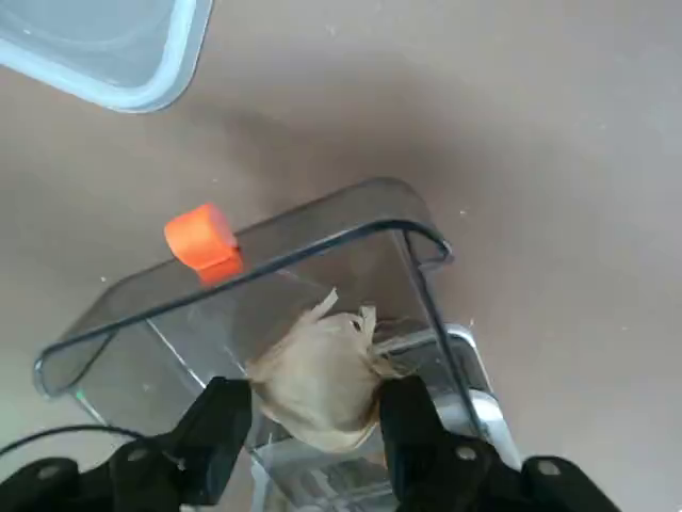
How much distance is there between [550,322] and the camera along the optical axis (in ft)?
0.756

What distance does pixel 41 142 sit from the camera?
0.183m

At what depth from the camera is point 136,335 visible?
0.786 feet

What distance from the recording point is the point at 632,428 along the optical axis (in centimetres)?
27.5

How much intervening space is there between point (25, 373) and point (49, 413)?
0.037 metres

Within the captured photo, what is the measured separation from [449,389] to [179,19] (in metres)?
0.196

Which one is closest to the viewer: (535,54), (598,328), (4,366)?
(535,54)

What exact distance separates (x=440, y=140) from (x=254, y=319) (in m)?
0.137

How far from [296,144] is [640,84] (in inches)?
5.71

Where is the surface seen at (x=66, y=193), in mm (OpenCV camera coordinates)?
(-133, -32, 196)

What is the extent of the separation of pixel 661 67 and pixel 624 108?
1.8cm

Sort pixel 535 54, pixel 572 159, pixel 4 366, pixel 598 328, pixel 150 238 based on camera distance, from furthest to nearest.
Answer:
pixel 4 366
pixel 598 328
pixel 150 238
pixel 572 159
pixel 535 54

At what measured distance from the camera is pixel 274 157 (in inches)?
7.30

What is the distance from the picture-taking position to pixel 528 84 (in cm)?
16.8

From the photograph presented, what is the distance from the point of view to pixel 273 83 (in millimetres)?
170

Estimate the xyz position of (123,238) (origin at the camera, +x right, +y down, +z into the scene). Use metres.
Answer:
(-0.112, -0.011, 0.208)

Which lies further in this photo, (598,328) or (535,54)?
(598,328)

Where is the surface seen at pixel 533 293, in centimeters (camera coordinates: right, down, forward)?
(10.2, 1.8, 22.1)

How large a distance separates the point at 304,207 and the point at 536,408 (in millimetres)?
200

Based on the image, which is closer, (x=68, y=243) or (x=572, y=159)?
(x=572, y=159)

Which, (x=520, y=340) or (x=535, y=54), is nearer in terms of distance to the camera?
(x=535, y=54)

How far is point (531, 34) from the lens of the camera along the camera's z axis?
0.159 m

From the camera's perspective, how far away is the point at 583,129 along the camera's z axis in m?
0.177
